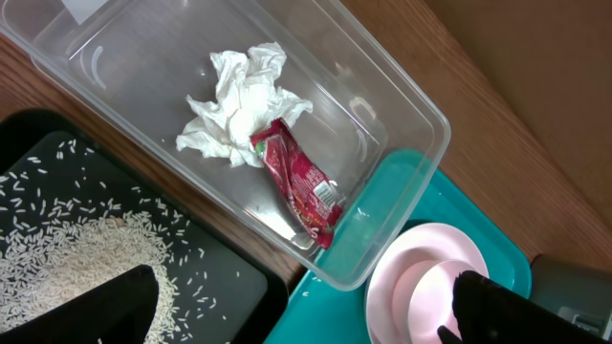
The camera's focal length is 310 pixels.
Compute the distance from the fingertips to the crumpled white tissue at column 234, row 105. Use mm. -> 209
